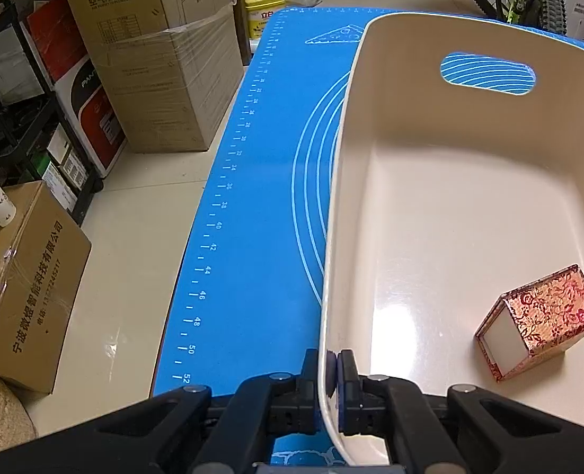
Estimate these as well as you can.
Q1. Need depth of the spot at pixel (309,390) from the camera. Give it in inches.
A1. Around 4 in.

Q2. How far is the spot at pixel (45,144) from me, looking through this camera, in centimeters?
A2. Around 79 cm.

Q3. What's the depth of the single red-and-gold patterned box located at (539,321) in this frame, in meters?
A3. Around 0.17 m.

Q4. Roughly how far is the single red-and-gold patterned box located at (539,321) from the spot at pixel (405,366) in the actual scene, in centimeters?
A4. Around 8 cm.

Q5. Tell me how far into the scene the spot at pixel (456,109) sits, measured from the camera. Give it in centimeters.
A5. Around 30 cm.

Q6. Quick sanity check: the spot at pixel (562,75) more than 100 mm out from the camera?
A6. Yes.

